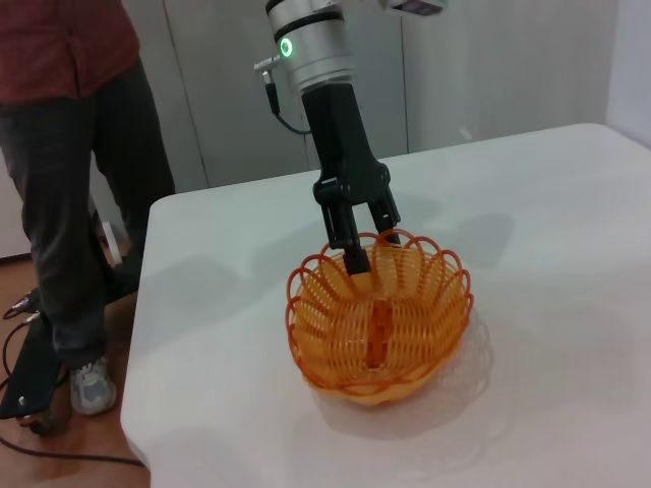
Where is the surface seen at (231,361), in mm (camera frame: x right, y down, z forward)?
(-80, 91, 487)

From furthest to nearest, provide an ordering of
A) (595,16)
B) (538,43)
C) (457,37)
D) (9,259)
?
1. (9,259)
2. (457,37)
3. (538,43)
4. (595,16)

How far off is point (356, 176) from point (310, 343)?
129 millimetres

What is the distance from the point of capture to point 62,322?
1515mm

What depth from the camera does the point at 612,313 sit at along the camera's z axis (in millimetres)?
502

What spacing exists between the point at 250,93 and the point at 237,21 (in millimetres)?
223

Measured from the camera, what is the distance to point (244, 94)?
2.011 m

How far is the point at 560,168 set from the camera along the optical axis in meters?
0.745

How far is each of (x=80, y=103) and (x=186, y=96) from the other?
29.92 inches

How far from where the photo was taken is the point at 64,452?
1461mm

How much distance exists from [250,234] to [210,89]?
145.7 centimetres

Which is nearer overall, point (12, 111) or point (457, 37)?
point (12, 111)

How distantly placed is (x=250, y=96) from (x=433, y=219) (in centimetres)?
148.0

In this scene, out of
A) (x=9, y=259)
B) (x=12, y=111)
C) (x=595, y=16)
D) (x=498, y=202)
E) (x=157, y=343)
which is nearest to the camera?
(x=157, y=343)

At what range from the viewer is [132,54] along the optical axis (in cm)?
136.1

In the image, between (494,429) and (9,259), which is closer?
(494,429)

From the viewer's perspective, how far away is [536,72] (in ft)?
3.473

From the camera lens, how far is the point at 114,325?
1.838 meters

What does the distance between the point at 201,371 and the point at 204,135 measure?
5.595 feet

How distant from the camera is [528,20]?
1.055 m

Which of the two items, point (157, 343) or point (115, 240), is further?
point (115, 240)

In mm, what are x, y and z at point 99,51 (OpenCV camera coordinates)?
(-474, -397, 1265)

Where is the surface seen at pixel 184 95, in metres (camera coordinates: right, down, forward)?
(-0.479, -0.491, 2.007)
